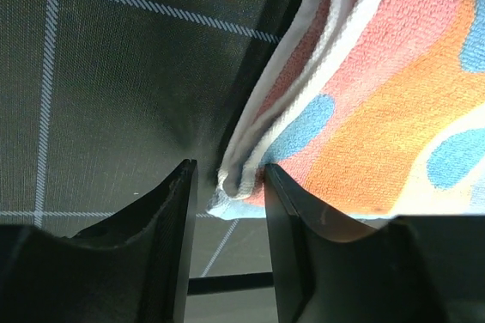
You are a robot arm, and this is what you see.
distance from camera to the towel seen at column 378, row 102? Measure in cm.
13.5 cm
Which way to the towel from the tool tip, left or right?
right
